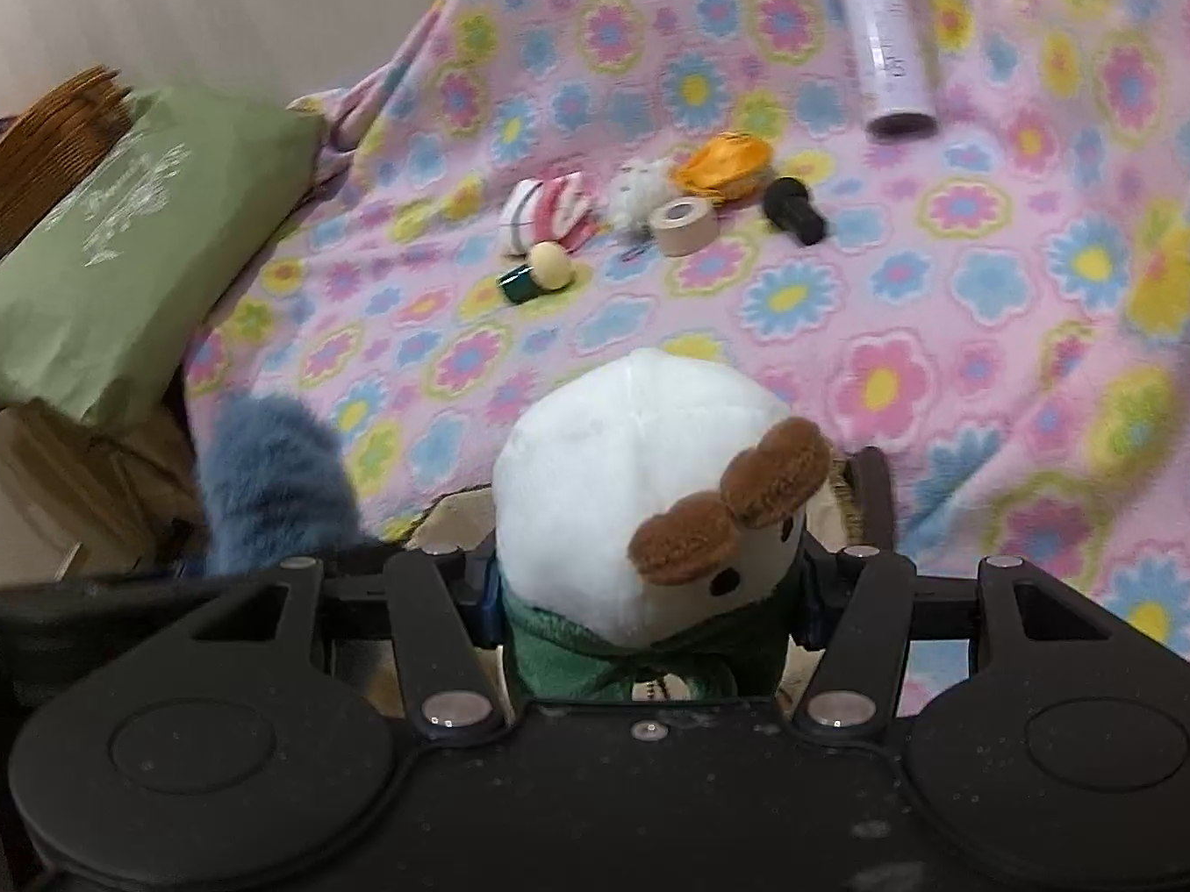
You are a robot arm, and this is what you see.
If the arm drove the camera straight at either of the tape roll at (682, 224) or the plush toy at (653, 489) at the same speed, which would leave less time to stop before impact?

the plush toy

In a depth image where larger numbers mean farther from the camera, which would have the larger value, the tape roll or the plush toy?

the tape roll

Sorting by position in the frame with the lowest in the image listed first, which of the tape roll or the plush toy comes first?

the plush toy

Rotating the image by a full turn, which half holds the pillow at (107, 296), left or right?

left

